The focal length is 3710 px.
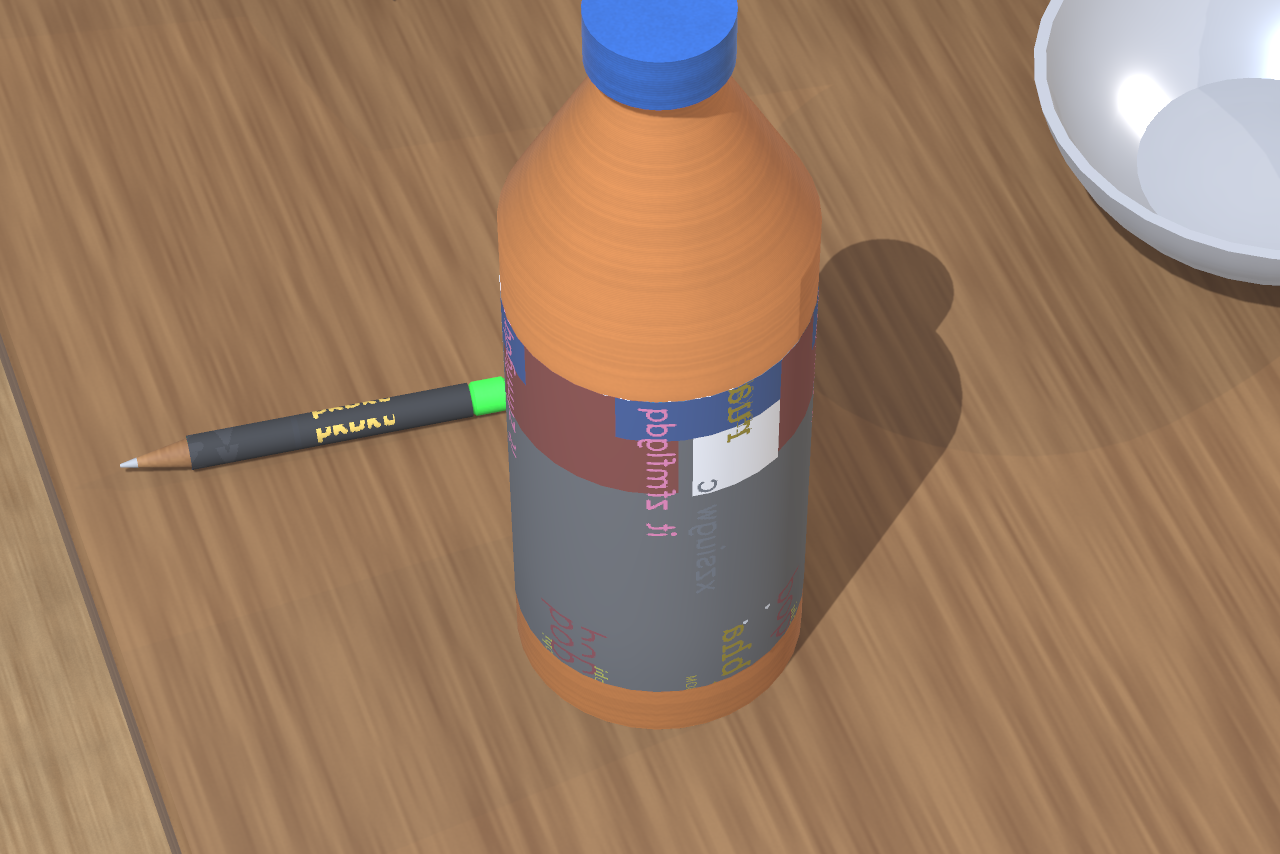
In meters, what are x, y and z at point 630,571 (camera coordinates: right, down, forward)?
(-0.002, 0.031, 0.796)

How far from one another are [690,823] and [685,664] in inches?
1.41

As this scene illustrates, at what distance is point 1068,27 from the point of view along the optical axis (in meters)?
0.937

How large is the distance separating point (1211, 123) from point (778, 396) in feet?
0.767

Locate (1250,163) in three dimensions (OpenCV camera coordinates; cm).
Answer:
(15.6, -6.7, 94.5)

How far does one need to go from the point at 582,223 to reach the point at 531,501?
90 millimetres

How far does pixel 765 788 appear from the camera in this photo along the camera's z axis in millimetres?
831

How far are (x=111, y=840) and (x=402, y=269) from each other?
74.5 centimetres

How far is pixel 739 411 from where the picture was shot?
0.759m

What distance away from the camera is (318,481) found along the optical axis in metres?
0.887

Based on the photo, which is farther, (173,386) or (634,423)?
(173,386)

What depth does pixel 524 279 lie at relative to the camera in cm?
74.4

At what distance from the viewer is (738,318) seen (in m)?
0.737

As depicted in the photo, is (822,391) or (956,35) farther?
(956,35)

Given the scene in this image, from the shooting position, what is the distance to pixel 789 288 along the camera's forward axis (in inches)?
29.26

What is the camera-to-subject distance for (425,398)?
2.927 feet

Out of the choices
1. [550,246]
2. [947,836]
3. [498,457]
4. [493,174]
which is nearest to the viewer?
[550,246]

